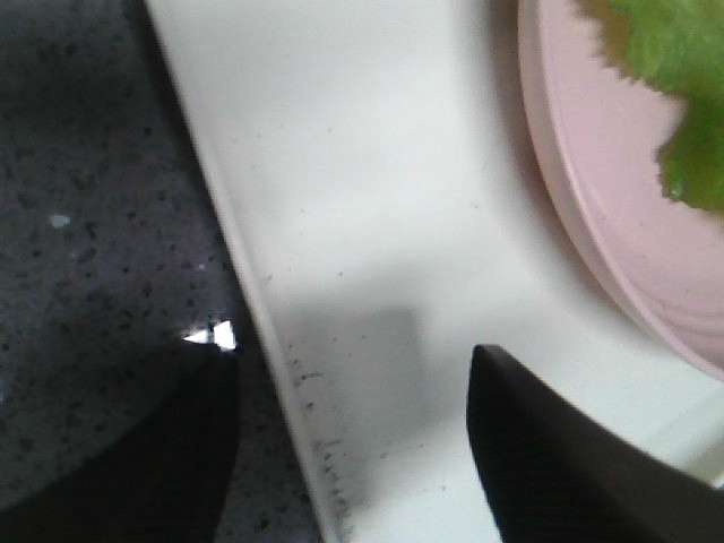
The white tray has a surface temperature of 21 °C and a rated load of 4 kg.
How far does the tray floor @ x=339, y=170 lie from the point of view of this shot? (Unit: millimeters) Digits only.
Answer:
135
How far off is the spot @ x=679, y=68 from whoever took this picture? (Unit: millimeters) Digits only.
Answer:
162
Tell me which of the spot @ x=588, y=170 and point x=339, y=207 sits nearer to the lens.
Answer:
point x=339, y=207
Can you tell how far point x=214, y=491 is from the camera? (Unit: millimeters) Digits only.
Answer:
100
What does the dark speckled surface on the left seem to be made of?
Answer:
It looks like polished stone, such as granite.
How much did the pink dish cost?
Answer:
The photo doesn't show what the pink dish cost.
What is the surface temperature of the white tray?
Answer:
21 °C
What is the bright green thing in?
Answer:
The pink dish.
